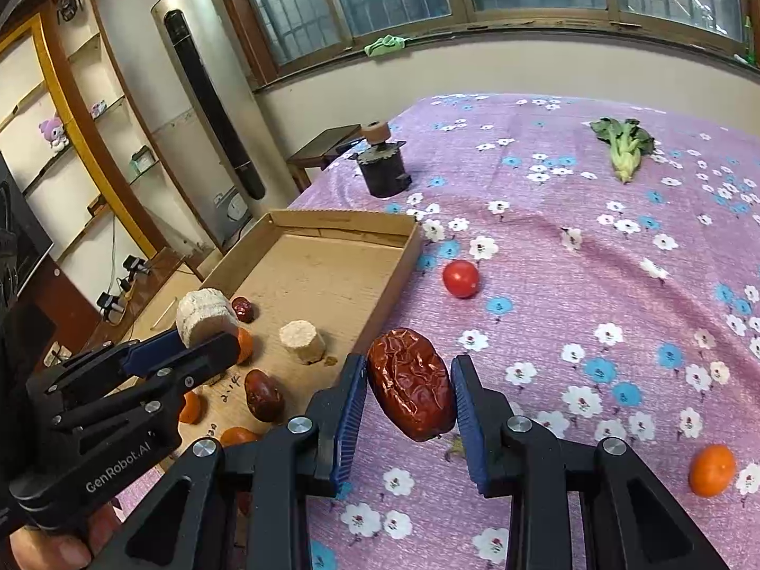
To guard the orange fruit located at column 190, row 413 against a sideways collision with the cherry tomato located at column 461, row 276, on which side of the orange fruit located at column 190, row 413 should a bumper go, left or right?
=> right
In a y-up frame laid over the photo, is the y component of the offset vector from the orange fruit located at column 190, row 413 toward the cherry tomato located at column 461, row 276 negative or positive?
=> positive
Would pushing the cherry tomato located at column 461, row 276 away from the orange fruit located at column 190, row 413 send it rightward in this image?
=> yes
